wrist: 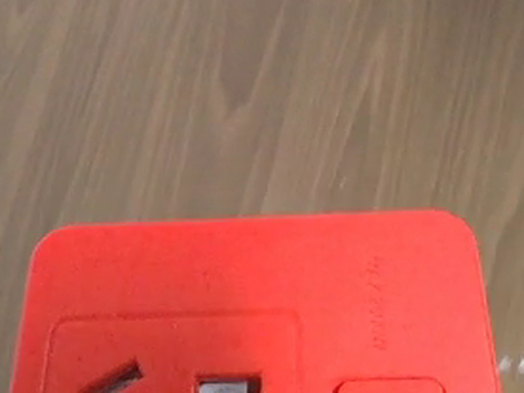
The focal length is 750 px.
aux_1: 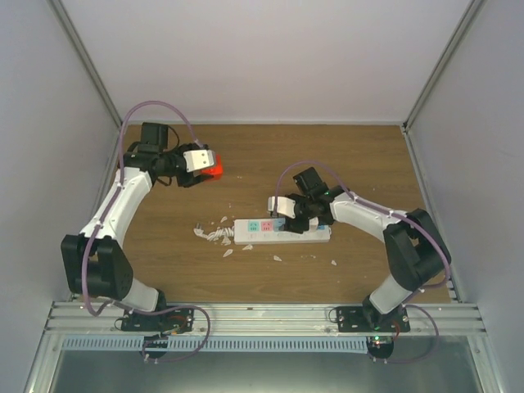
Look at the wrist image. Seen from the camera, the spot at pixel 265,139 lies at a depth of 36.2 cm.
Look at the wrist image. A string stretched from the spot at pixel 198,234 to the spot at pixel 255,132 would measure 27.1 cm.
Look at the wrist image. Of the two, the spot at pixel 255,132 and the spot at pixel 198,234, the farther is the spot at pixel 255,132.
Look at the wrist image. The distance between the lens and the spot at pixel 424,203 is 31.9 cm.
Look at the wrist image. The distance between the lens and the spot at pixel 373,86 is 34.8 cm.
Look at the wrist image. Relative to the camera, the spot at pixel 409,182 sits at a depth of 32.5 cm.
